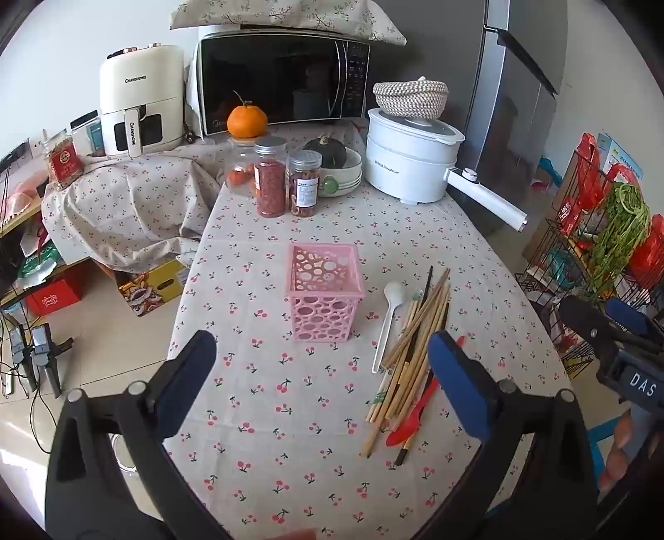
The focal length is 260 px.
- the point at column 291, row 238 camera range: 43.7 cm.
- more distant: the point at column 159, row 382 or the point at column 137, row 318: The point at column 137, row 318.
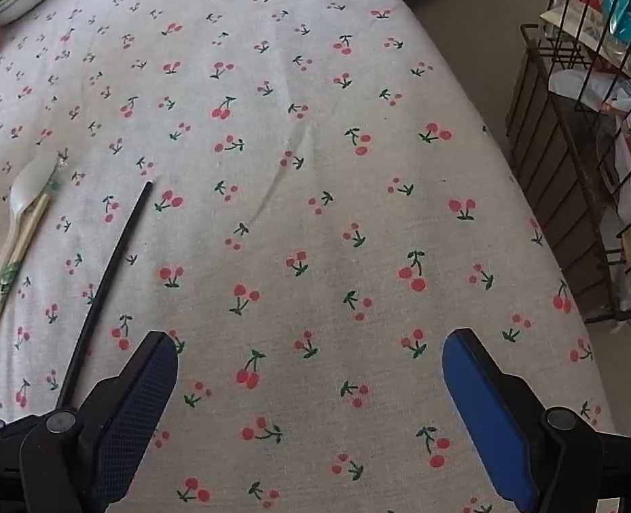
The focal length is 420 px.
- the point at column 244, row 77 camera range: 24.2 cm.
- more distant: the point at column 333, row 151 or the point at column 502, row 432: The point at column 333, row 151.
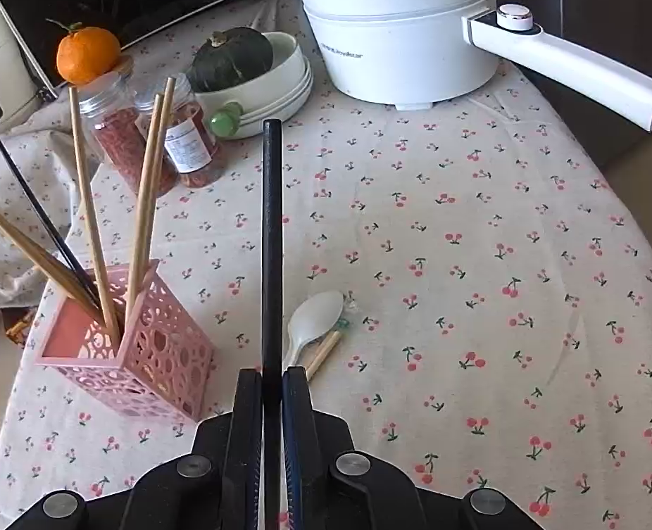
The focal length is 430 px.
- the point at column 285, row 58 camera range: 46.8 cm.
- more distant: the point at column 382, row 494 or the point at column 465, row 161: The point at column 465, row 161.
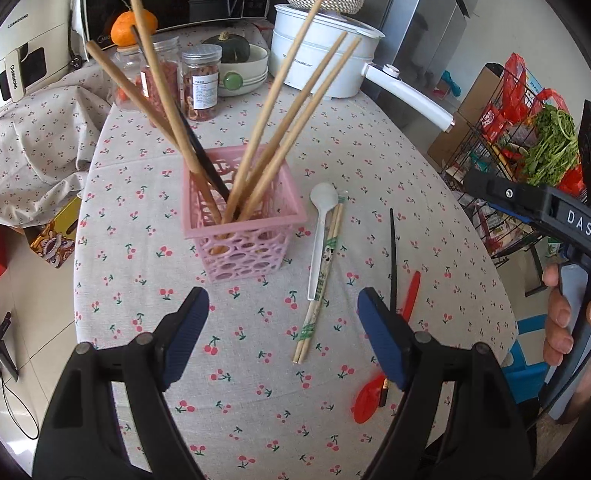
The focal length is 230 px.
- the point at column 175, row 51 camera range: 19.9 cm.
- more distant: the point at column 233, row 405 or the point at column 164, row 186: The point at column 164, row 186.
